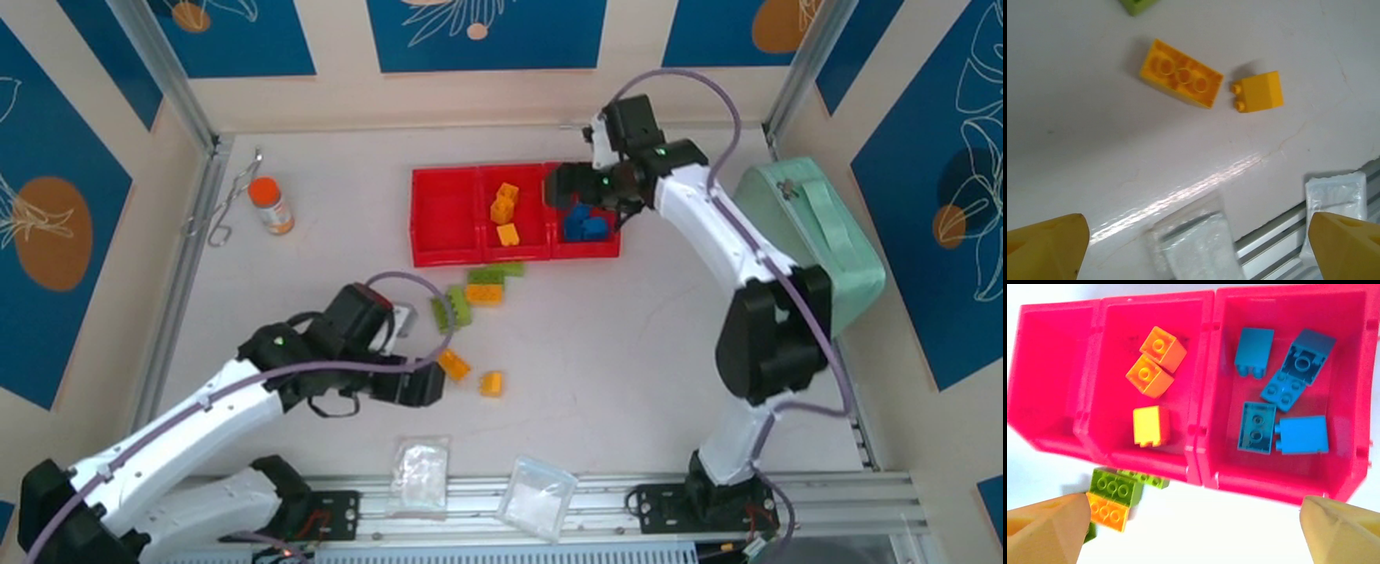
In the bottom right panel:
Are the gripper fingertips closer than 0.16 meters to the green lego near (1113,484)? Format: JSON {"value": false}
